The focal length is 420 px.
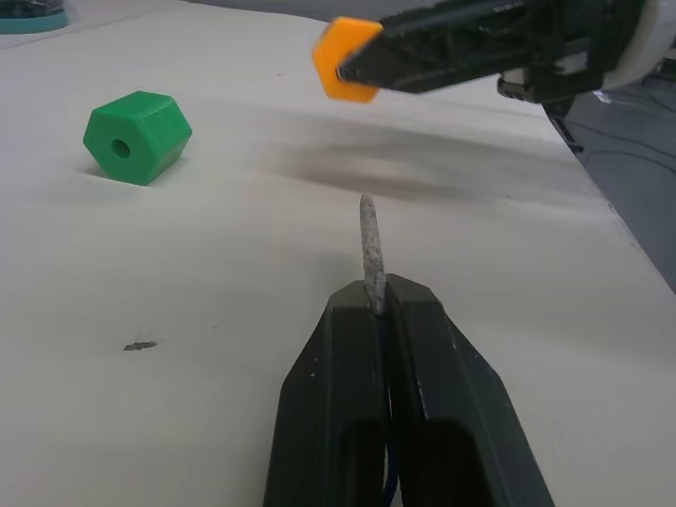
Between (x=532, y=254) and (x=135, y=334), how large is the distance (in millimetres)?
143

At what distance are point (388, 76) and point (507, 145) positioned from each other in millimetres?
130

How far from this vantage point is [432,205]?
0.18 metres

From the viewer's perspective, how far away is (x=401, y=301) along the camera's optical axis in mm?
79

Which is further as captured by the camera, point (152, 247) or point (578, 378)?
point (152, 247)

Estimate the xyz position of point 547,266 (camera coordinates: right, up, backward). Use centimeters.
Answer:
(8.0, -0.6, -15.8)

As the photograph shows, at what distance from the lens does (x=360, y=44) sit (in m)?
0.15

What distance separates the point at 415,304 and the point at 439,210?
0.11 m

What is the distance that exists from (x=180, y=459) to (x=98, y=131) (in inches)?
5.08

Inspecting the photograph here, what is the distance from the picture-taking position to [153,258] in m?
0.14

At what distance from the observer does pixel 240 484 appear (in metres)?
0.08

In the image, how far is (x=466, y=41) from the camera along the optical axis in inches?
5.63

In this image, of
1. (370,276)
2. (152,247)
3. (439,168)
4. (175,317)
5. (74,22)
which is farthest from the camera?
(74,22)

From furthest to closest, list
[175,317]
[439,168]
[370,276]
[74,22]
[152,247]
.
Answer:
[74,22] → [439,168] → [152,247] → [175,317] → [370,276]

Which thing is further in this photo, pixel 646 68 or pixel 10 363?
pixel 646 68

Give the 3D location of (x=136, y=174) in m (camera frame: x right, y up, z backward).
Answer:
(-0.081, 0.031, -0.167)

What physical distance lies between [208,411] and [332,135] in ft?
0.56

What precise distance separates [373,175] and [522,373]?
0.12 m

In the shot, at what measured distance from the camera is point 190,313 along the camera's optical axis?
0.392ft

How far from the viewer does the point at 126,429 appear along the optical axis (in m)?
0.09

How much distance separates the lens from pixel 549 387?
113mm

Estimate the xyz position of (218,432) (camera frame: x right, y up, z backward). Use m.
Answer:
(-0.027, -0.040, -0.093)

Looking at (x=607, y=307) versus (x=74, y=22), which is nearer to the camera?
(x=607, y=307)
